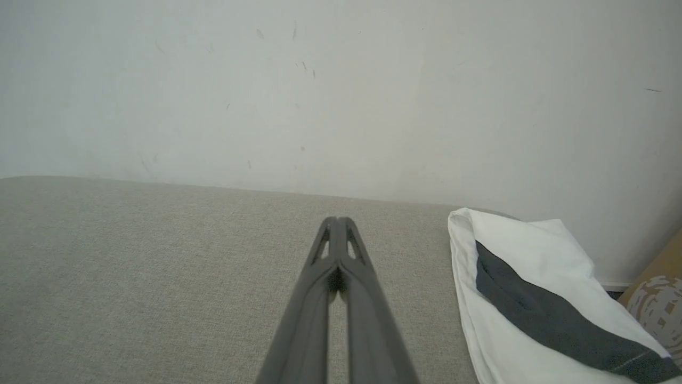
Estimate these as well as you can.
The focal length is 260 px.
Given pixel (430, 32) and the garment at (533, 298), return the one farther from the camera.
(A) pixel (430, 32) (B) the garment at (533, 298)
(A)
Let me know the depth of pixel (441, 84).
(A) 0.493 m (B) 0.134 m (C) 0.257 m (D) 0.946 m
(A)
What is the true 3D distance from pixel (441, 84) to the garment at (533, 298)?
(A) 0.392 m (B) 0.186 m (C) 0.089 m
(A)
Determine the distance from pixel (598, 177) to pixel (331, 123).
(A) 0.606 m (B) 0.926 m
(A)
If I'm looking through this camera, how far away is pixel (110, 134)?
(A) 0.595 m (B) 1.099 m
(A)
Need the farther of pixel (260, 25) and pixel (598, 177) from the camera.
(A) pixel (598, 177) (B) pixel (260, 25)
(A)
